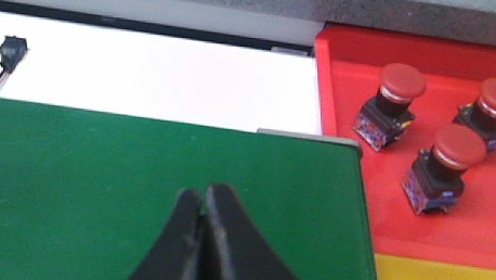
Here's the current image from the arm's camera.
Determine whether the round red push button at (404, 84) is wider than 5 cm. no
Work out how far the round red push button at (404, 84) is from the camera's viewpoint. 43.4 cm
